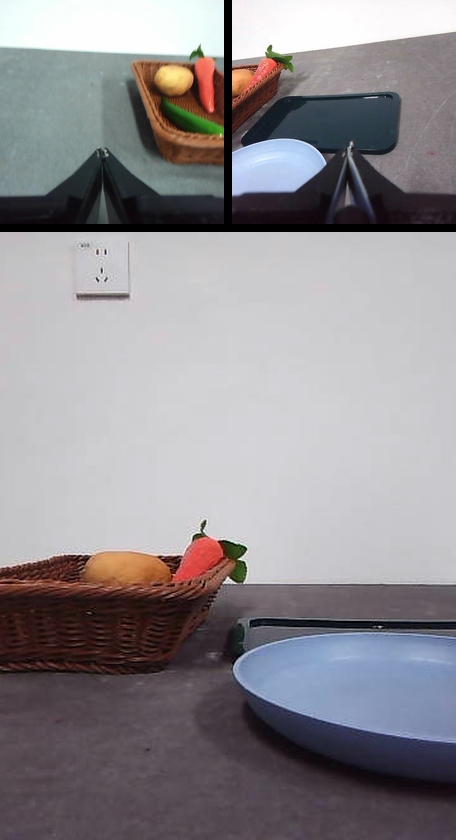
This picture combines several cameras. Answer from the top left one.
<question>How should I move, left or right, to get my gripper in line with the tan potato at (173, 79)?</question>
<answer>right</answer>
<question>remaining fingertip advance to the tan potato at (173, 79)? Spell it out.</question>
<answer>three hundred two millimetres</answer>
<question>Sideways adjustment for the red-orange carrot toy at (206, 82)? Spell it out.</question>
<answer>two hundred eleven millimetres right</answer>
